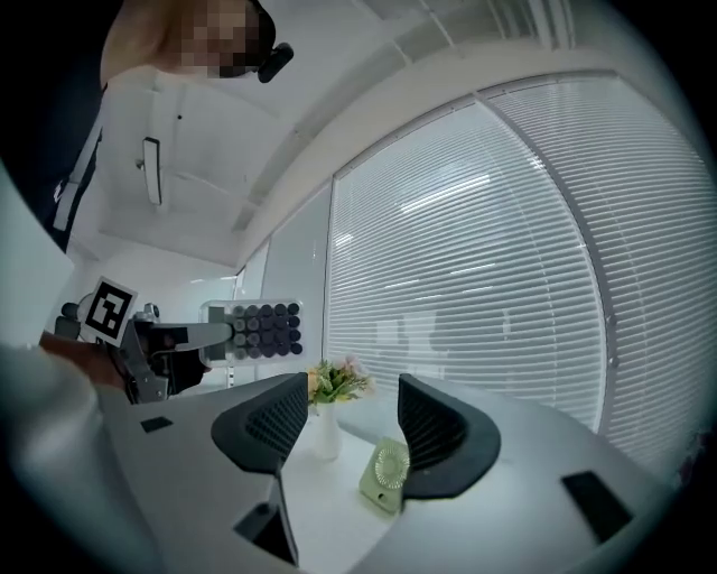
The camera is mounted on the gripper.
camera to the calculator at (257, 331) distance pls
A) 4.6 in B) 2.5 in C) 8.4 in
C
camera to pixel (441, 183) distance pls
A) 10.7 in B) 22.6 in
B
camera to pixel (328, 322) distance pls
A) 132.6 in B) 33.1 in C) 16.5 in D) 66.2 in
B
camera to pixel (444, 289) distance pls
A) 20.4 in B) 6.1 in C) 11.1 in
A
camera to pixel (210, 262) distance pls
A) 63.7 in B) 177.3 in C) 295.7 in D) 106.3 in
D
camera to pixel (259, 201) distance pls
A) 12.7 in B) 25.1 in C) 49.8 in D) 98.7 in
D
